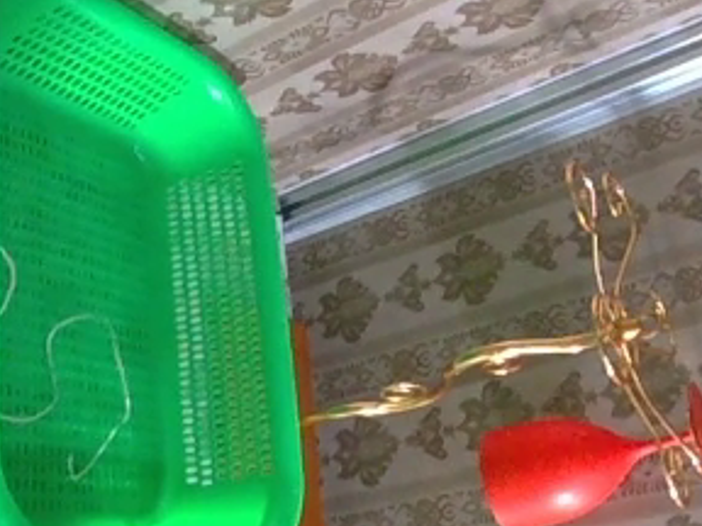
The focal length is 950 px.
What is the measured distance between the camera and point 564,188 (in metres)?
0.852

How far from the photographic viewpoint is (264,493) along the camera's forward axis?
2.138 ft

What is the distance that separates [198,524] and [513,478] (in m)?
0.241

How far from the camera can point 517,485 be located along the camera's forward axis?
72.2 cm

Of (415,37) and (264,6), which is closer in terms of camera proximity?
(264,6)

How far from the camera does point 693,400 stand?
702 mm

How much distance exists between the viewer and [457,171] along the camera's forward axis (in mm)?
907

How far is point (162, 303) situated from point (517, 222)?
1.103 feet

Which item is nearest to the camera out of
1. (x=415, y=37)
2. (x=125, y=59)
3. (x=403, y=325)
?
(x=125, y=59)

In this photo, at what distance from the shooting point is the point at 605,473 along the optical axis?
0.708 m

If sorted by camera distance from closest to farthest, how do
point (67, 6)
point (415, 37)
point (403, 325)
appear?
point (67, 6) < point (415, 37) < point (403, 325)

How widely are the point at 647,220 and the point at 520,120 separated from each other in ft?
0.479

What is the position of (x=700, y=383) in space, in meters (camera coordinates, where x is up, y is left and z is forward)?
(-0.095, -0.275, 0.745)

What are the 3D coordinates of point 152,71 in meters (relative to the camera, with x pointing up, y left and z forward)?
(0.141, 0.146, 0.703)

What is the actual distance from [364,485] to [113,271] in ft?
1.096

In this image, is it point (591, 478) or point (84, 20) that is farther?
point (591, 478)

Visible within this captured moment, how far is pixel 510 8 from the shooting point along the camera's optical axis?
29.21 inches

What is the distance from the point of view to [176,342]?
0.720 meters

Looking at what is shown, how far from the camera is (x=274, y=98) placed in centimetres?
82.1

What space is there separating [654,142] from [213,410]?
1.428 ft

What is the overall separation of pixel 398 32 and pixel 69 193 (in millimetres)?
283

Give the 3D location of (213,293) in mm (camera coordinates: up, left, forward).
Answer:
(-23, 105, 723)
